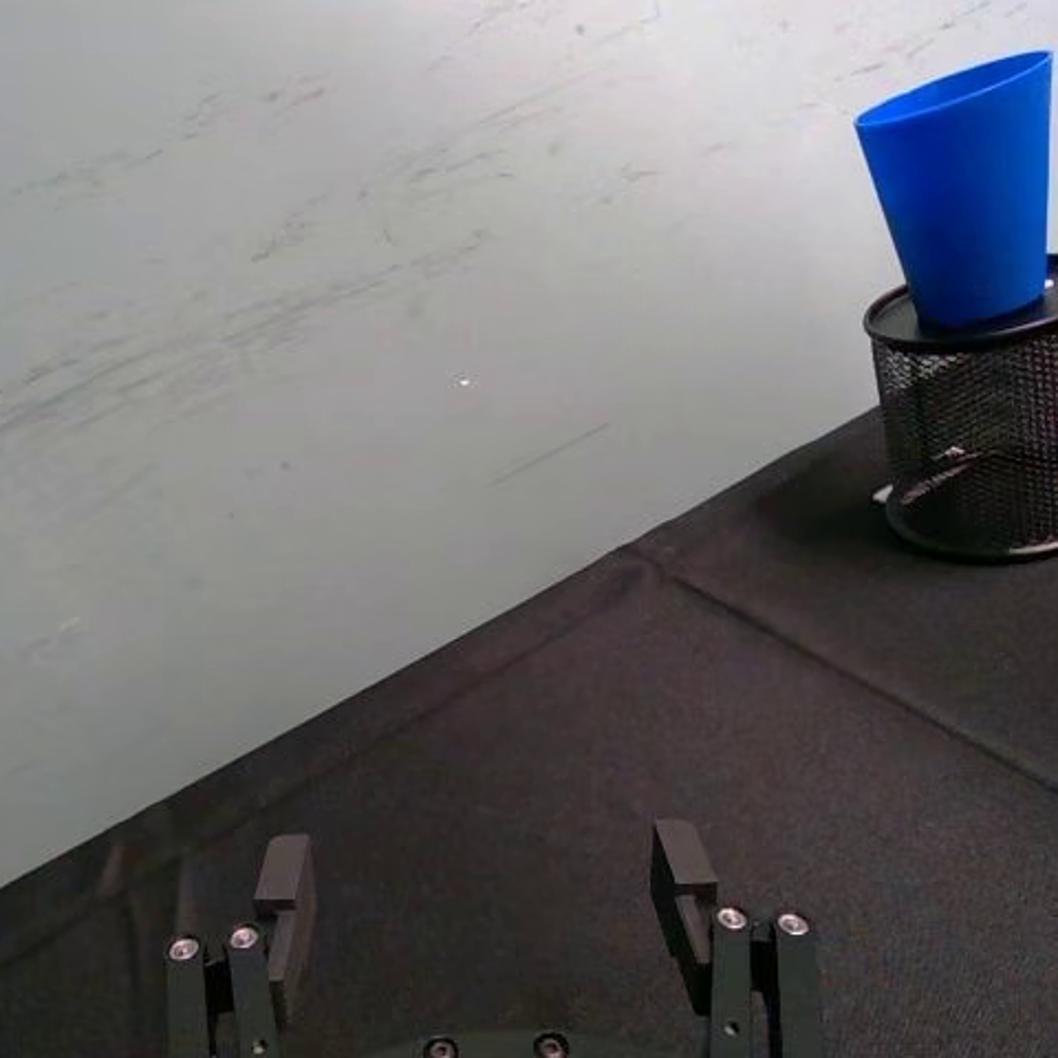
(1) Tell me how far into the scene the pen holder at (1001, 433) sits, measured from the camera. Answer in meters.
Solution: Around 0.328 meters
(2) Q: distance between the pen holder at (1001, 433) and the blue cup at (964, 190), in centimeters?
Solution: Around 9.1 centimeters
